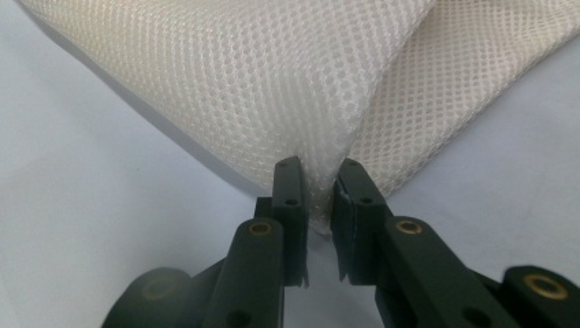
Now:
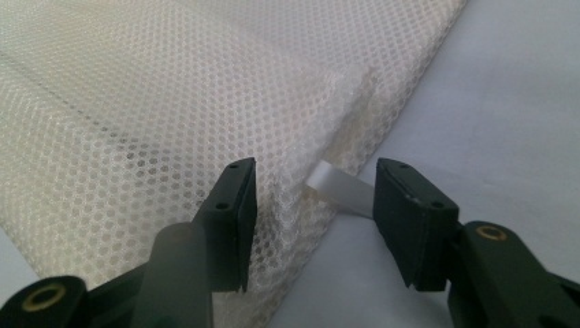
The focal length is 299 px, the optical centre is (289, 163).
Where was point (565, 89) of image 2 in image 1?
out of view
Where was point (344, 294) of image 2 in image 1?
out of view
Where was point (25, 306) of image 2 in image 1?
on the gripper
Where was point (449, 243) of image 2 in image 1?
on the gripper
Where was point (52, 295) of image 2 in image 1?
on the gripper
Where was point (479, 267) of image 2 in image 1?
on the gripper
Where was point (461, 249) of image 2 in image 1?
on the gripper
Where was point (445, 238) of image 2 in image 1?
on the gripper
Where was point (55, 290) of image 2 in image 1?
on the gripper
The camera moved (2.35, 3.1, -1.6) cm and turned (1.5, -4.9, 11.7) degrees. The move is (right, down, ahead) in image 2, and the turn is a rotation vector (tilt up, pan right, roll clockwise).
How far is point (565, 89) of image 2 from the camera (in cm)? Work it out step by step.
Match in image 1: out of view, so can't triangulate
Depth by eye ~ 11.5 cm
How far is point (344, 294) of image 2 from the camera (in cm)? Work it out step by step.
Match in image 1: out of view, so can't triangulate
Depth by eye ~ 10.4 cm
